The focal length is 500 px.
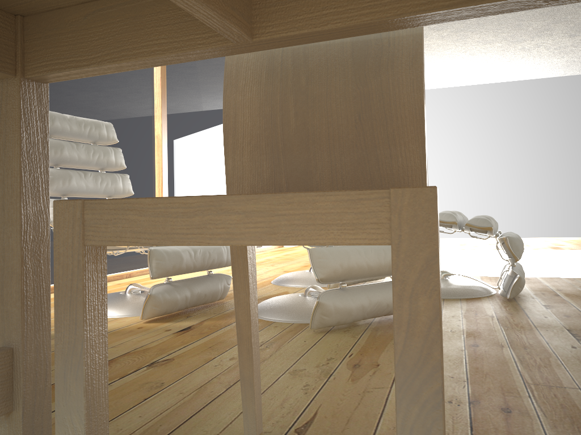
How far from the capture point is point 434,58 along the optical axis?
261 inches

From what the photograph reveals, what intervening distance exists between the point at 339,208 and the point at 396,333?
0.39 feet

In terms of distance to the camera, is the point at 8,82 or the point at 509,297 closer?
the point at 8,82

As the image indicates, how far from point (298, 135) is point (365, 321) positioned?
1.26 m

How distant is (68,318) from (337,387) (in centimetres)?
82

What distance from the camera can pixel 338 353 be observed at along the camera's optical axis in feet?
4.95

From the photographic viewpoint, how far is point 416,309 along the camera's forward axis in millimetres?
429

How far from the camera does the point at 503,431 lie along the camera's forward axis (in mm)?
948

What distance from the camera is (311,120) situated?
2.82 feet

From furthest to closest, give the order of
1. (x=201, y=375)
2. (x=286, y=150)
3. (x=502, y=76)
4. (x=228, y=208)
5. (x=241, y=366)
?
(x=502, y=76) → (x=201, y=375) → (x=241, y=366) → (x=286, y=150) → (x=228, y=208)

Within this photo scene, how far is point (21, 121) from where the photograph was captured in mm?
736

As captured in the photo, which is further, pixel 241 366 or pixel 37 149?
pixel 241 366

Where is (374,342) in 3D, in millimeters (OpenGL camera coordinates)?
(273, -454, -1628)

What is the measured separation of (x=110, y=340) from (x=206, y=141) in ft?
10.7

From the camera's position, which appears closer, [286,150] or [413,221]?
[413,221]

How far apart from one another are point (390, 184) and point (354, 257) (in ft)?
3.36

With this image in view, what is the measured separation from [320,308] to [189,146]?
3.06 meters

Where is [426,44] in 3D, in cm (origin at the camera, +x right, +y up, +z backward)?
(164, 191, -606)

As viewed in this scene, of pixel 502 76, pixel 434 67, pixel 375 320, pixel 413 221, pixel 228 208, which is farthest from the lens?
pixel 502 76

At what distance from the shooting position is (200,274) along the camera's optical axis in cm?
366

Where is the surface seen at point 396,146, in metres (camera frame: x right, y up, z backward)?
(0.17, 0.09, -0.82)

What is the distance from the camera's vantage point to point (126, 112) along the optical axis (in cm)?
365

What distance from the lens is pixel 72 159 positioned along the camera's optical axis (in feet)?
8.20
